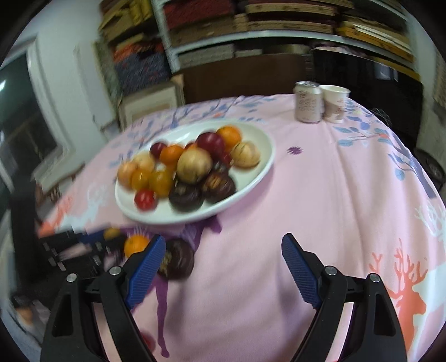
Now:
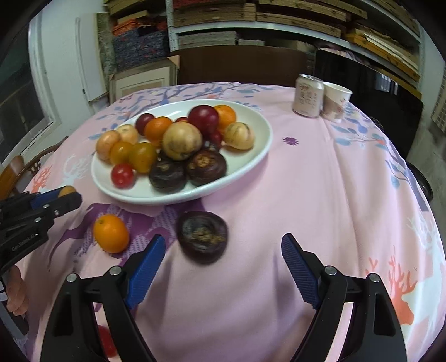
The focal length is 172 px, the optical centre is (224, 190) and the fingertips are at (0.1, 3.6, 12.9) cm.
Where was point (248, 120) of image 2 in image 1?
[252, 136]
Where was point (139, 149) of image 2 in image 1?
[157, 176]
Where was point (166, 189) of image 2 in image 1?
[185, 209]
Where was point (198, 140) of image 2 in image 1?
[208, 164]
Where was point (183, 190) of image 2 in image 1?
[200, 209]
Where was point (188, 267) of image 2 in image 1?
[202, 279]
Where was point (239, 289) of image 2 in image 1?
[246, 294]
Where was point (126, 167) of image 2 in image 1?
[147, 192]
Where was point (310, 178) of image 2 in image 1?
[314, 184]
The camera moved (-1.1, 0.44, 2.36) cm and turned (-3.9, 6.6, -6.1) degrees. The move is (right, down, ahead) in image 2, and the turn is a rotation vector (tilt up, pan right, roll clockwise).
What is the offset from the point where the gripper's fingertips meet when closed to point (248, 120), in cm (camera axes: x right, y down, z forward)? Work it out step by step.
Same point in image 1: (252, 136)
Lens distortion: small
Without the rotation = (252, 136) rotated by (3.9, -6.6, 6.1) degrees = (239, 126)
Disparity in x = 239 - 248 = -9 px, too small to triangulate
Depth by eye ≈ 25.2 cm
Right of the camera ≈ 3.8 cm
Down from the camera ≈ -11.0 cm
Offset = (right, down, depth) - fingertips = (3.8, -11.0, 25.2) - (0.1, 3.6, 12.9) = (3.7, -14.6, 12.3) cm
Between the fingers? no
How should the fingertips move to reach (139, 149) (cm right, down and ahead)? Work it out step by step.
Same point in image 1: (157, 176)
Lens distortion: too large to triangulate
Depth by eye ≈ 18.1 cm
Right of the camera ≈ -10.0 cm
Down from the camera ≈ -4.8 cm
Offset = (right, down, depth) - fingertips = (-10.0, -4.8, 18.1) - (0.1, 3.6, 12.9) = (-10.1, -8.4, 5.2) cm
Between the fingers? no
